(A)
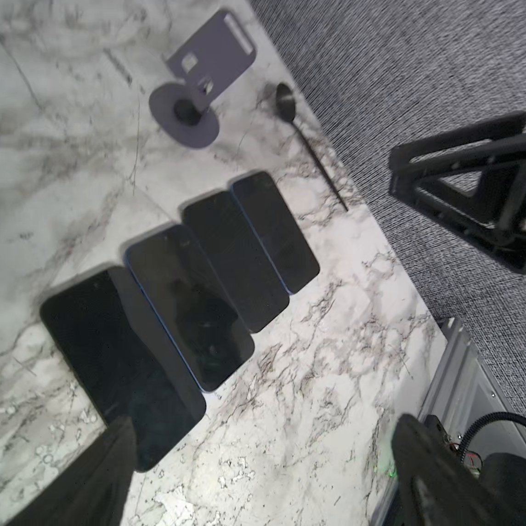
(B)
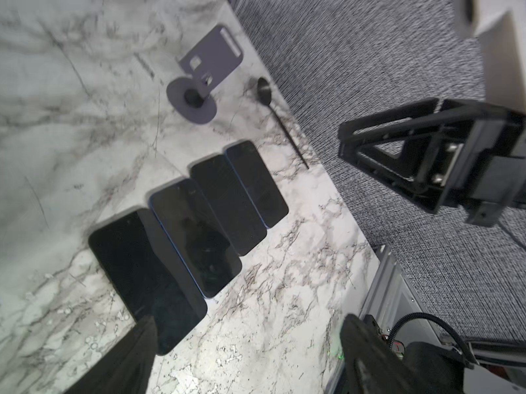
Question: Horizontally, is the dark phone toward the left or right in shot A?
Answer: Left.

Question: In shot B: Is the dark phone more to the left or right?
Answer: Left.

